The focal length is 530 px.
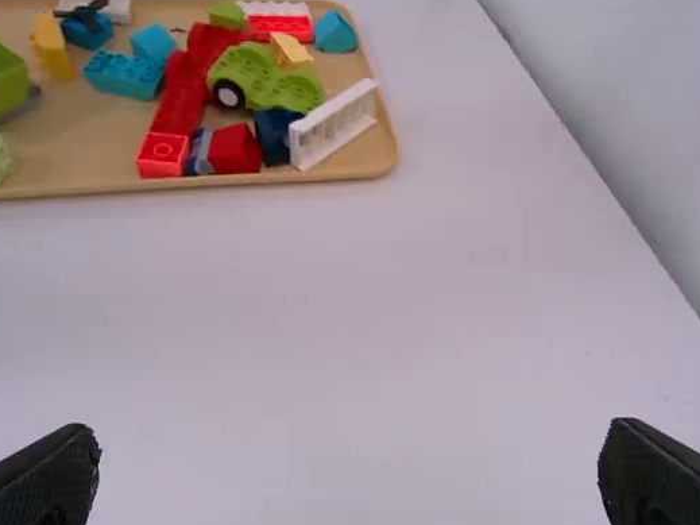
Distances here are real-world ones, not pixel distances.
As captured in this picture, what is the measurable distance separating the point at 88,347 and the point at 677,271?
0.449m

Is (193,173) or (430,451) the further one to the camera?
(193,173)

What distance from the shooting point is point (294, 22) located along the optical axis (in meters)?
0.537

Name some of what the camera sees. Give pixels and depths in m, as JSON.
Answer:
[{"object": "tray", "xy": [269, 176], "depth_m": 0.409}]

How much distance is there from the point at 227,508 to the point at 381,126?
33.0cm

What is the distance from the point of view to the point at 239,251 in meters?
0.378

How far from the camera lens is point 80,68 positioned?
1.542 ft

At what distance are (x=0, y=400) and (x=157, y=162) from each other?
7.20 inches

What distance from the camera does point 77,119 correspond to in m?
0.432

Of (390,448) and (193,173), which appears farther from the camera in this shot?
(193,173)

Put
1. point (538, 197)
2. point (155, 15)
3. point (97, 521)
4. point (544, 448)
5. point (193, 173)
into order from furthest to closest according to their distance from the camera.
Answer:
point (155, 15), point (538, 197), point (193, 173), point (544, 448), point (97, 521)

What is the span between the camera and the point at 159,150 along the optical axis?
0.393 metres

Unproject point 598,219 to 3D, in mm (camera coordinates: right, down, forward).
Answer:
(209, -36, 444)

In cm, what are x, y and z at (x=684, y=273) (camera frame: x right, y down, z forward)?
(27.3, 0.9, 42.9)

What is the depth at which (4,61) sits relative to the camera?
0.406 metres

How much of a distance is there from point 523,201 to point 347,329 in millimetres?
200

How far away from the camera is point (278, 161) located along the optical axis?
424 mm

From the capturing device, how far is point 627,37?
460 mm
